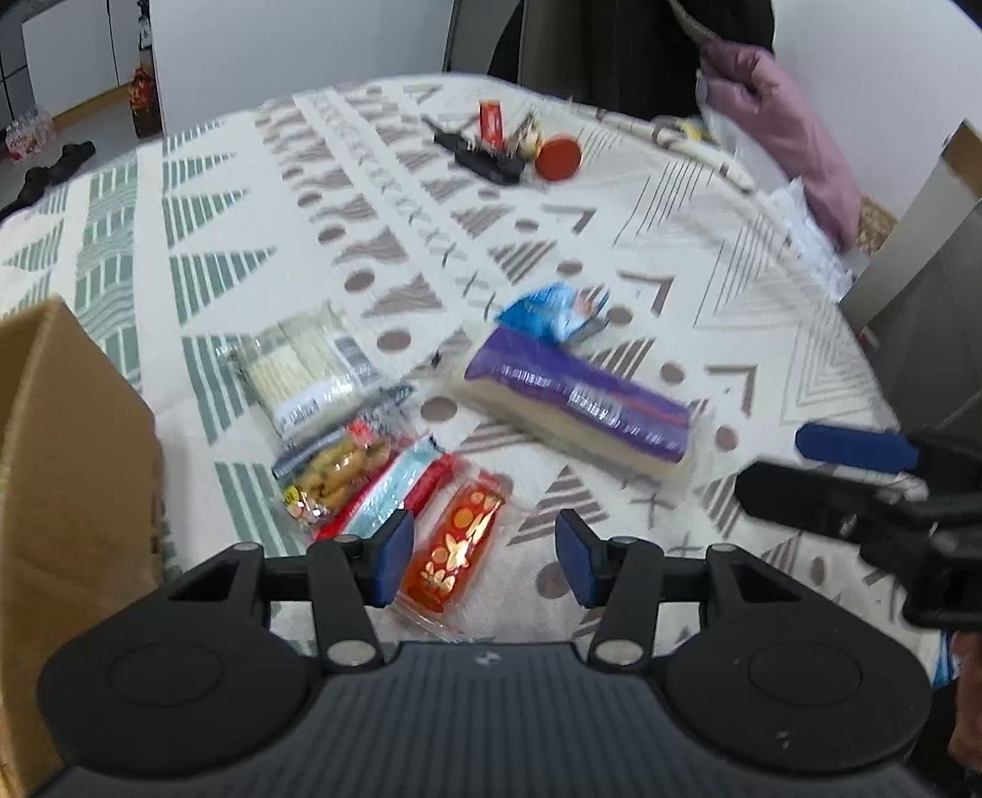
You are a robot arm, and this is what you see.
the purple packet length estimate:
4.2 inches.
